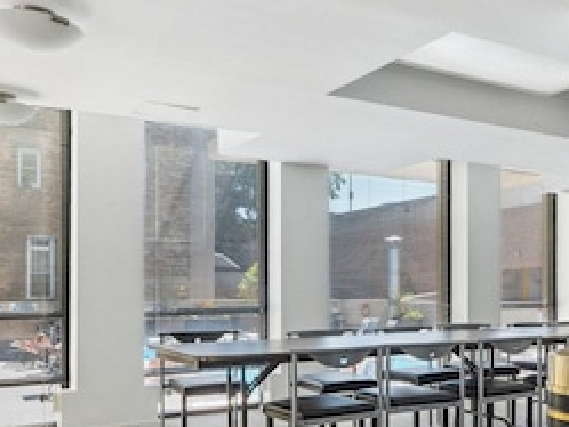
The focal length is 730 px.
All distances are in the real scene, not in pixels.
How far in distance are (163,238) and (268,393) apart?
71.1 inches

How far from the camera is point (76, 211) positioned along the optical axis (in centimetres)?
649

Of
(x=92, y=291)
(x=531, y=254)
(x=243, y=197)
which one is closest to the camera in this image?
(x=92, y=291)

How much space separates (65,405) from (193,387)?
1382 mm

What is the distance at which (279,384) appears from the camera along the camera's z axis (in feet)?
23.3

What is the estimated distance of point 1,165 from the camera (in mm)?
6628

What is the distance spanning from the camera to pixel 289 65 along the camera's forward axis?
430 centimetres

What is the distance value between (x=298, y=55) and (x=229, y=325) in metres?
3.82

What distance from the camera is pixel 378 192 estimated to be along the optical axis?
8282mm

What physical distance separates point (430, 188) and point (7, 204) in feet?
14.6

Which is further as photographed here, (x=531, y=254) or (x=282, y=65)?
(x=531, y=254)

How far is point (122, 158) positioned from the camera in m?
6.66

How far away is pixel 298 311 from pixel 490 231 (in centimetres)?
253

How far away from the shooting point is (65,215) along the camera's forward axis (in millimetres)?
6761

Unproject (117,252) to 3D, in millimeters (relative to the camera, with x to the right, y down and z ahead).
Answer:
(-1371, 355, 6533)

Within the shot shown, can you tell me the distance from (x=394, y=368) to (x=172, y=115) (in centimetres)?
268

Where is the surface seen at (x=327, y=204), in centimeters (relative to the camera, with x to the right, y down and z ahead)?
(47, -8, 757)

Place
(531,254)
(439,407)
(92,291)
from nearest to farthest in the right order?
1. (439,407)
2. (92,291)
3. (531,254)

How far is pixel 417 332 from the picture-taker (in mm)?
5839

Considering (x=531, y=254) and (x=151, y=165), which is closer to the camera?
(x=151, y=165)

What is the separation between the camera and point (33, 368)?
257 inches

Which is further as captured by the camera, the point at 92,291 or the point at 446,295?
the point at 446,295

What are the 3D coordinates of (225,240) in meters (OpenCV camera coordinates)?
(-0.55, 0.29, 7.43)
